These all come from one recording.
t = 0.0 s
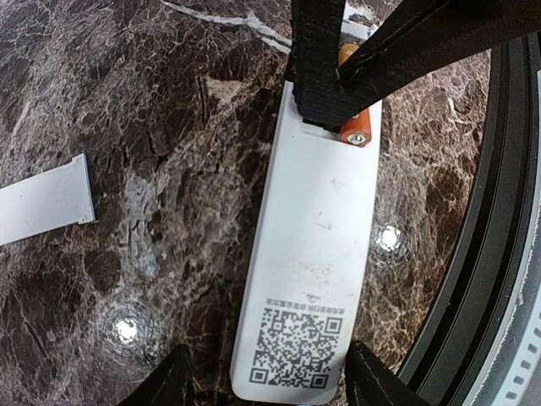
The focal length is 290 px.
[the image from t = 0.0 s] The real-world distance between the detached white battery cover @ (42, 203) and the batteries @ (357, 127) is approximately 0.122 m.
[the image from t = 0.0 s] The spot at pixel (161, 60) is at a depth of 0.109 m.
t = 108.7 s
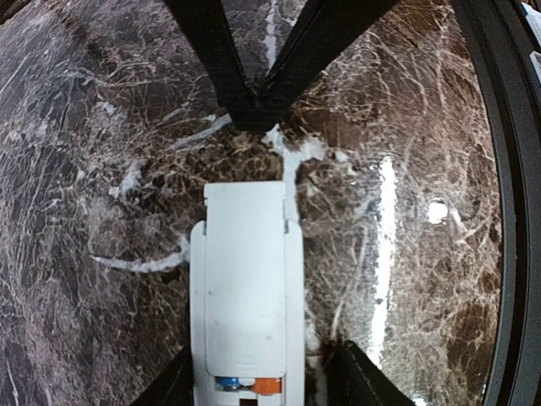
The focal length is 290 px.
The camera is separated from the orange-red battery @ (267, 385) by 0.076 m.
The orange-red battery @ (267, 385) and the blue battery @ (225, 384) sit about 0.013 m from each other.
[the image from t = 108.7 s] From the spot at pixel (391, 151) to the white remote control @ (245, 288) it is 0.081 m.
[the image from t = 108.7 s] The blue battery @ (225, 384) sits 0.077 m from the camera.
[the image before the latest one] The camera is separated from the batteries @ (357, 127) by 0.089 m.
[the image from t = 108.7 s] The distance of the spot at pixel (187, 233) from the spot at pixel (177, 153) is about 0.035 m.
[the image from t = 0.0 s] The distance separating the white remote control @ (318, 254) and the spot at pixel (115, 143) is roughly 0.086 m.
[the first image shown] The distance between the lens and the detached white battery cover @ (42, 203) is 0.093 m.
